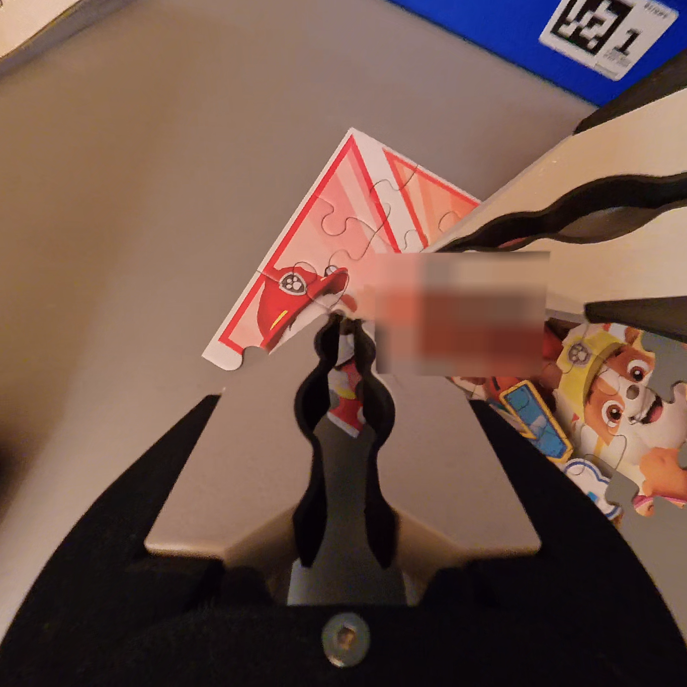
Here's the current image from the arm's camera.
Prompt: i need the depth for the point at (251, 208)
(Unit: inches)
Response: Roughly 6.7 inches from the viewpoint.

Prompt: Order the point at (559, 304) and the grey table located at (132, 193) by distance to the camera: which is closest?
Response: The point at (559, 304) is the nearer one.

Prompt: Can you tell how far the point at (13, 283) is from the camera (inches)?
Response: Close to 6.1 inches.

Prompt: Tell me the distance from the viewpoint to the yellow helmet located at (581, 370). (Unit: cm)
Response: The yellow helmet located at (581, 370) sits about 16.7 centimetres away.

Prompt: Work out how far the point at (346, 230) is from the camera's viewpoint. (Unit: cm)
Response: About 17.2 centimetres.

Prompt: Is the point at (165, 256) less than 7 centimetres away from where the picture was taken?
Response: no

